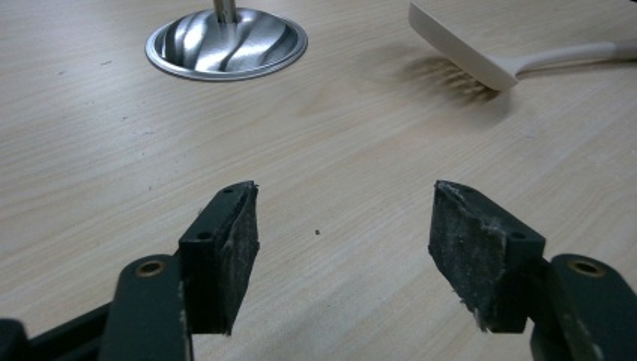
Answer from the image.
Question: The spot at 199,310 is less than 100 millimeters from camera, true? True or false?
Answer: True.

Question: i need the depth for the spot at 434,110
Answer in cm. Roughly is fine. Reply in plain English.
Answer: Relative to the camera, the spot at 434,110 sits at a depth of 25 centimeters.

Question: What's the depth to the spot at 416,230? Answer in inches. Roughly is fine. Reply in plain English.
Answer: Measured from the camera, the spot at 416,230 is 7 inches away.

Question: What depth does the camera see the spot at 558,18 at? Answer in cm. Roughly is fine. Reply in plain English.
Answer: Seen from the camera, the spot at 558,18 lies at a depth of 39 centimeters.

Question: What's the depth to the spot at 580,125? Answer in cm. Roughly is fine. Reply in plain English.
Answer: From the lens, the spot at 580,125 is about 25 centimeters away.

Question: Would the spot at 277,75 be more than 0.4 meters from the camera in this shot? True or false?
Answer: False.

